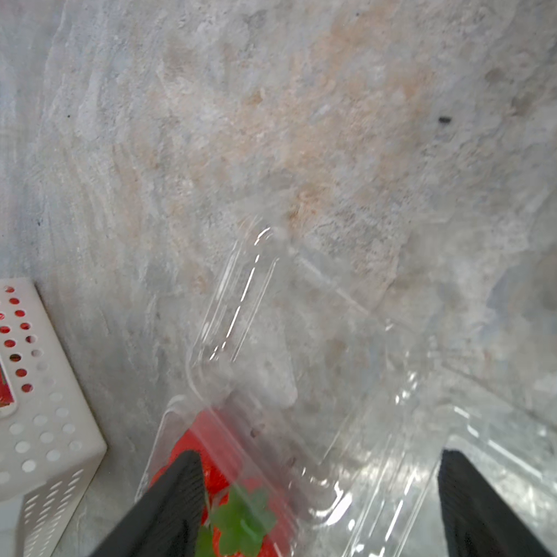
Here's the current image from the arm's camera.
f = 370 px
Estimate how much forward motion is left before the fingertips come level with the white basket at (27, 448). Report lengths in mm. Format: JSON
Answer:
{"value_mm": 126}
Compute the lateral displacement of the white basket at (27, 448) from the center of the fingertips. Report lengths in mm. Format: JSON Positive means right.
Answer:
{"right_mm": -228}
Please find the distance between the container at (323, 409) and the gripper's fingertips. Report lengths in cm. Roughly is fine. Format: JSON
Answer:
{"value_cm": 9}
